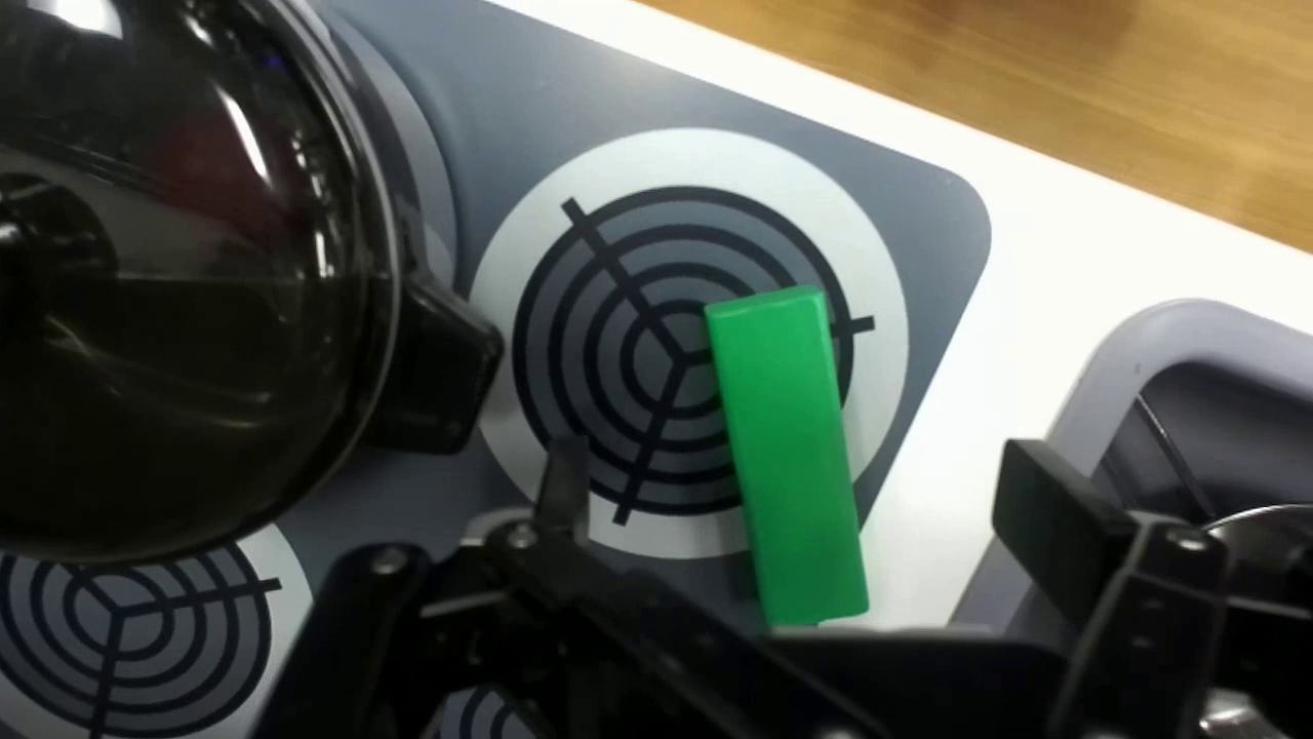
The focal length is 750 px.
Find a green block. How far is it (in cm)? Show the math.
Location: (789, 451)
Edge pixels: (734, 469), (846, 447)
Apparent size = sqrt((846 - 734)^2 + (469 - 447)^2) = 114 px
Physical size ≈ 2.9 cm
Depth = focal length * physical size / apparent size = 750 * 2.9 / 114 = 19.1 cm
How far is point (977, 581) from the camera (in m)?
0.22
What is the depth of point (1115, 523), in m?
0.12
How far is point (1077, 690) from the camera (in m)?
0.08
